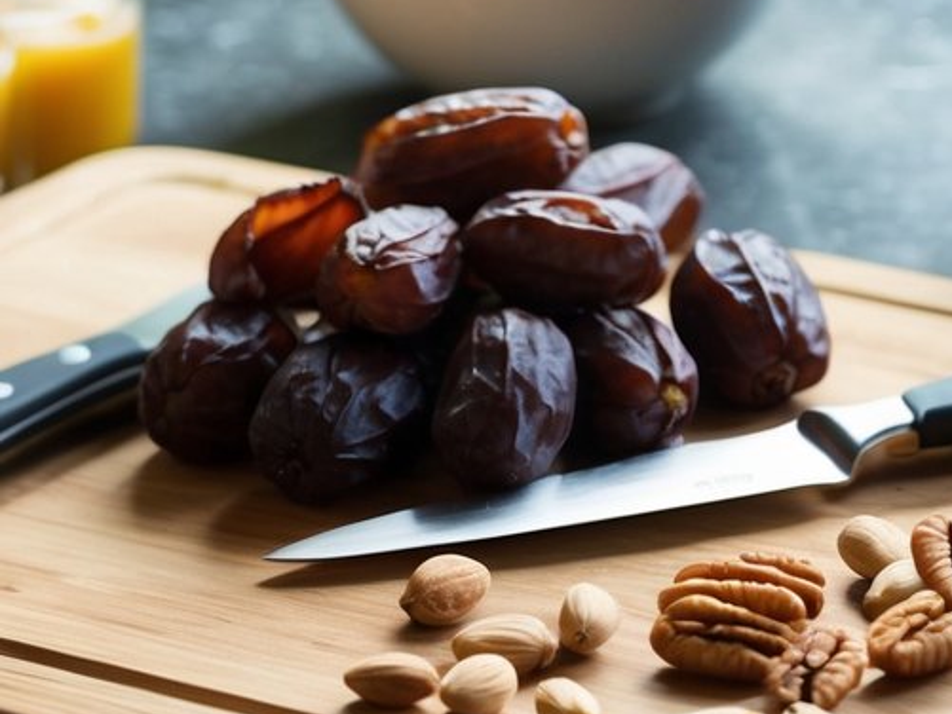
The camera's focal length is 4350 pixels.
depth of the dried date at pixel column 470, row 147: 38.0 inches
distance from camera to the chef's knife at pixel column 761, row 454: 36.3 inches
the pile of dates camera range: 37.5 inches
